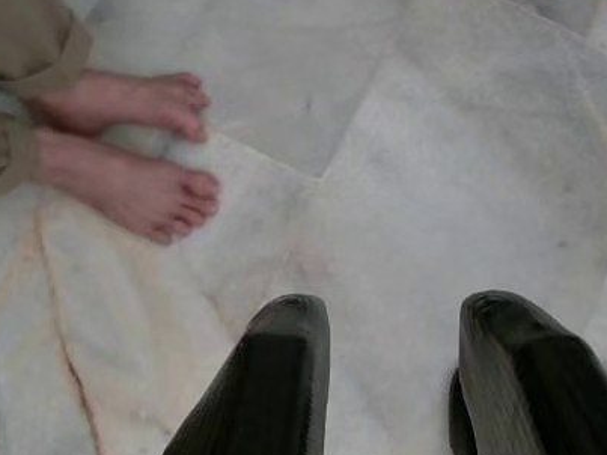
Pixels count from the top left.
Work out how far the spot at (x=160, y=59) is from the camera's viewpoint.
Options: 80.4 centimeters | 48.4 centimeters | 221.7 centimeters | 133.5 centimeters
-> 80.4 centimeters
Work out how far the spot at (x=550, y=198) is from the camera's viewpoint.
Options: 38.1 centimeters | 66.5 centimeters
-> 66.5 centimeters
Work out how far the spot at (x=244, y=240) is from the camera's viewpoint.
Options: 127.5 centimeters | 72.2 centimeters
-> 72.2 centimeters
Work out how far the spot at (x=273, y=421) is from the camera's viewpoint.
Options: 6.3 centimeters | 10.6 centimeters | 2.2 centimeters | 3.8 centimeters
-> 6.3 centimeters
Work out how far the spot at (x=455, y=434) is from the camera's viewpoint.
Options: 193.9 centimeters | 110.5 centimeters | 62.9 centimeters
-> 62.9 centimeters
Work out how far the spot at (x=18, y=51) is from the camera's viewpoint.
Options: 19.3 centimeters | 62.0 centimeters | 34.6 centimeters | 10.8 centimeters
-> 62.0 centimeters
